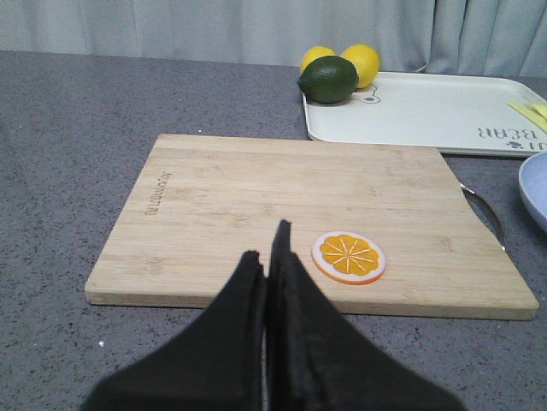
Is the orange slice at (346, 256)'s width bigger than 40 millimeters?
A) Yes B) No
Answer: A)
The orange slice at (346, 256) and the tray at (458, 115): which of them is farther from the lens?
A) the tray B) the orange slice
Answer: A)
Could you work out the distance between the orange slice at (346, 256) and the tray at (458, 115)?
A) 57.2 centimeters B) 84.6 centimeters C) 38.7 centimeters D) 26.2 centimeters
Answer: C)
